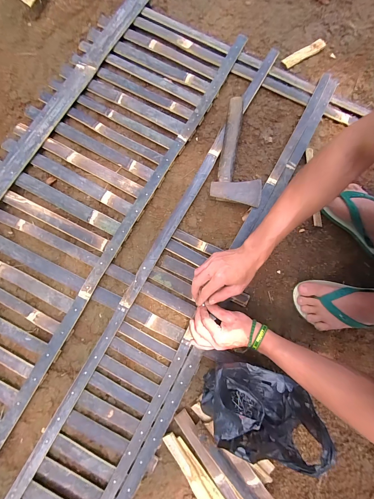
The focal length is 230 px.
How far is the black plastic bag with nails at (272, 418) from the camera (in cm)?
42.4
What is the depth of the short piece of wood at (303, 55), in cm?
66.5
